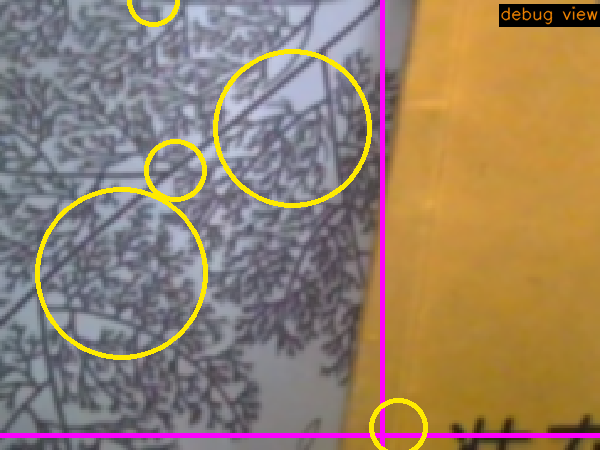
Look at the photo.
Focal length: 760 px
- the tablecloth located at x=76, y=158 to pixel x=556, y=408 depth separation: 0.024m.
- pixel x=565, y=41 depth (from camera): 0.123m.
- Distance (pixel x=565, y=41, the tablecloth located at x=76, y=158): 0.083m.
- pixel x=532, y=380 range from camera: 0.108m.
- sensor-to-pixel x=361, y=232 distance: 0.128m.
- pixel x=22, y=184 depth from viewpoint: 0.130m.
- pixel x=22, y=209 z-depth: 0.128m.
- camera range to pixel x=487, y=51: 0.123m.
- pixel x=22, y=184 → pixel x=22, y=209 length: 0.004m.
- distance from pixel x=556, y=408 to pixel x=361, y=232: 0.043m.
